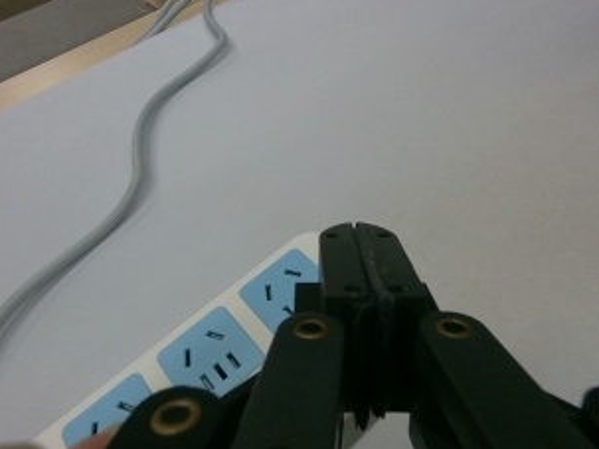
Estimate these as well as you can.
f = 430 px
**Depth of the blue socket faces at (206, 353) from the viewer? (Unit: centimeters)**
18 cm

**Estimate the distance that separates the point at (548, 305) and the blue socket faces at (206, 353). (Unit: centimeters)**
16 cm

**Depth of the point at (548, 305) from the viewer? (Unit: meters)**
0.19 m

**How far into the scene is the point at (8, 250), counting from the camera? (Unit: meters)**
0.27 m

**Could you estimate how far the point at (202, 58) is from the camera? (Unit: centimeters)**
37 cm

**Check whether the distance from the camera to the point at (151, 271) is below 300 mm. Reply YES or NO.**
YES

